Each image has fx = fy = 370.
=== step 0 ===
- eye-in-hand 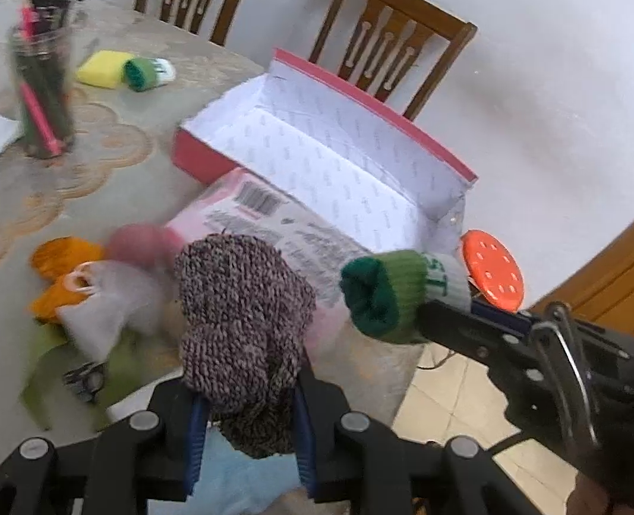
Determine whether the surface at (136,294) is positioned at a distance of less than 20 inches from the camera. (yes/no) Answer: yes
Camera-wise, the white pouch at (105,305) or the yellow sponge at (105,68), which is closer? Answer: Comparing how far the white pouch at (105,305) and the yellow sponge at (105,68) are from the camera, the nearer is the white pouch.
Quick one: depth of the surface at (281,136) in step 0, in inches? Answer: The depth of the surface at (281,136) in step 0 is 17 inches.
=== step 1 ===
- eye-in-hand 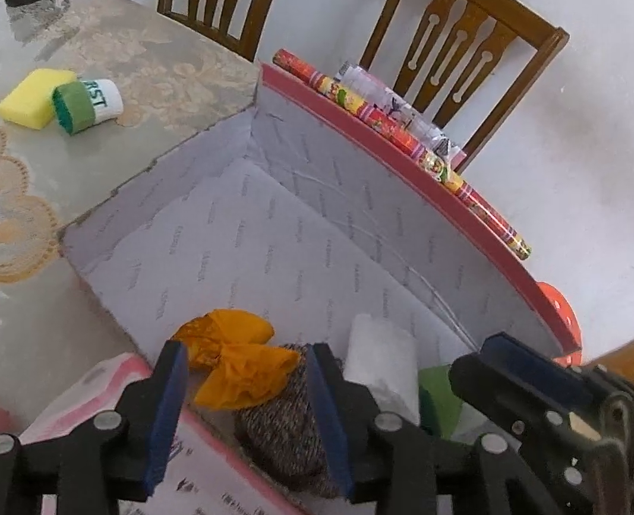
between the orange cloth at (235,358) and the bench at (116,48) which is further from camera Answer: Comparing the bench at (116,48) and the orange cloth at (235,358), the more distant object is the bench.
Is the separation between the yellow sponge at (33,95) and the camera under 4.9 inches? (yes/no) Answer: no
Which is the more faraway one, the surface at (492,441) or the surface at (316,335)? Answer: Checking the surface at (492,441) against the surface at (316,335), the farther from the camera turns out to be the surface at (316,335).
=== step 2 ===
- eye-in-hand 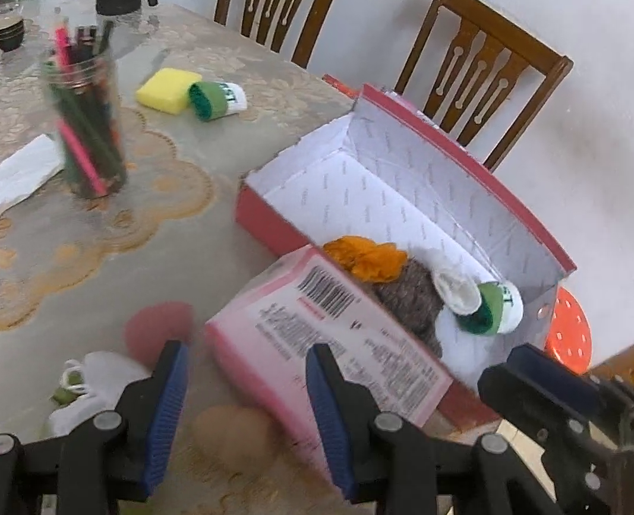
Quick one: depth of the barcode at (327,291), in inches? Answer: Looking through the camera, the barcode at (327,291) is about 9 inches away.
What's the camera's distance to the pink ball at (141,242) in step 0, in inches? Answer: Measured from the camera, the pink ball at (141,242) in step 0 is 9 inches away.
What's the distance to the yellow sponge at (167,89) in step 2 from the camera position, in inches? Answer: The yellow sponge at (167,89) in step 2 appears at a camera distance of 14 inches.
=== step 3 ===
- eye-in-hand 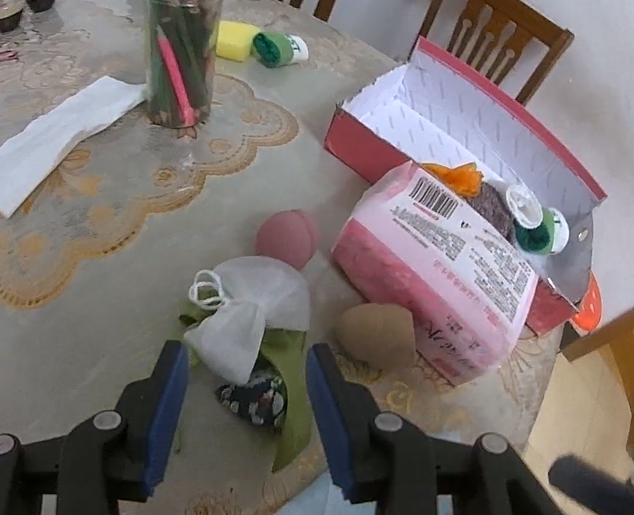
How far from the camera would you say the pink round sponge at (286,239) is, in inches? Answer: The depth of the pink round sponge at (286,239) is 9 inches.
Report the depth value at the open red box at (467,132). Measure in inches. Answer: The open red box at (467,132) is at a depth of 15 inches.
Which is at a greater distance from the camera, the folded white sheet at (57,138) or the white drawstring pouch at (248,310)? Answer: Ranking the folded white sheet at (57,138) and the white drawstring pouch at (248,310) by depth, the farther comes out as the folded white sheet.
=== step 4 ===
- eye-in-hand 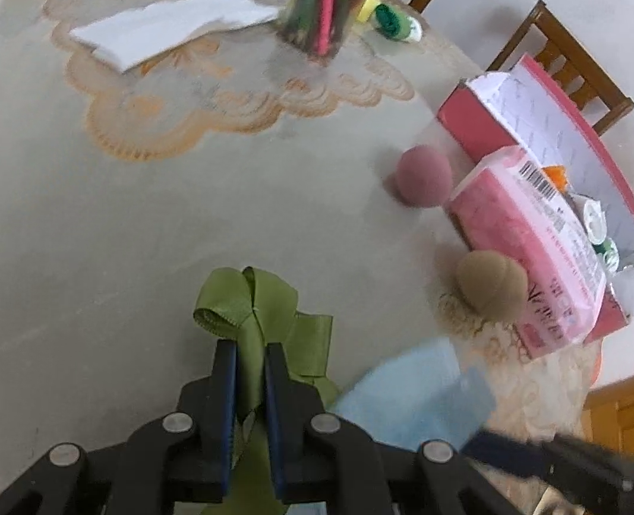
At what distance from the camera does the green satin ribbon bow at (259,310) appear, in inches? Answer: From the viewpoint of this photo, the green satin ribbon bow at (259,310) is 5 inches away.
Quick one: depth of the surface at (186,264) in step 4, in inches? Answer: The depth of the surface at (186,264) in step 4 is 6 inches.
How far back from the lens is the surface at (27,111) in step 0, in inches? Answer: Looking through the camera, the surface at (27,111) in step 0 is about 9 inches away.
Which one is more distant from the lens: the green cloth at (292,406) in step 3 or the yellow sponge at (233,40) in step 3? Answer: Of the green cloth at (292,406) in step 3 and the yellow sponge at (233,40) in step 3, the one with the larger depth is the yellow sponge.
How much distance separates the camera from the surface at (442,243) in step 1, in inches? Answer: The surface at (442,243) in step 1 sits 9 inches from the camera.
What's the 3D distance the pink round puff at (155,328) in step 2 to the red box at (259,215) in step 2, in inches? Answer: The vector from the pink round puff at (155,328) in step 2 to the red box at (259,215) in step 2 has a length of 5 inches.
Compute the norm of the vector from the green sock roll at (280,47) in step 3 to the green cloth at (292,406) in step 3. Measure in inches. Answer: The distance of the green sock roll at (280,47) in step 3 from the green cloth at (292,406) in step 3 is about 14 inches.
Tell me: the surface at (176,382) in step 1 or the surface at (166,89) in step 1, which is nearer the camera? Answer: Looking at the surface at (176,382) in step 1 and the surface at (166,89) in step 1, the camera sits closer to the surface at (176,382) in step 1.
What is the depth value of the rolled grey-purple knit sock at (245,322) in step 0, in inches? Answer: The camera sees the rolled grey-purple knit sock at (245,322) in step 0 at a depth of 4 inches.
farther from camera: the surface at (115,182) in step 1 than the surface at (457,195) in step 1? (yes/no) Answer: no
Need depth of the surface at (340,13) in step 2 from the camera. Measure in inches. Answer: By my estimate, the surface at (340,13) in step 2 is 42 inches from the camera.
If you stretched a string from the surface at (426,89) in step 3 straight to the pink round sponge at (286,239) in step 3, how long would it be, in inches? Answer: The distance separating the surface at (426,89) in step 3 and the pink round sponge at (286,239) in step 3 is roughly 11 inches.
